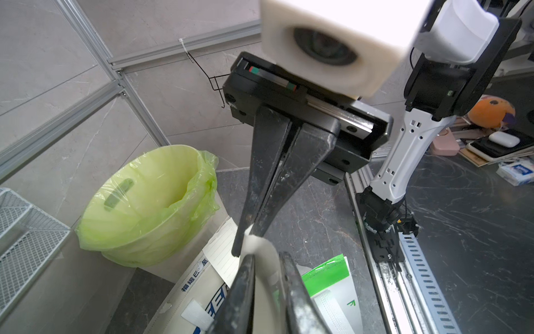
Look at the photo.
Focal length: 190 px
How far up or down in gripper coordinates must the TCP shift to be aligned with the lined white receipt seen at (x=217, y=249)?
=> down 0.190 meters
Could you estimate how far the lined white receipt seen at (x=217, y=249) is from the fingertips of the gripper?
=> 0.263 meters
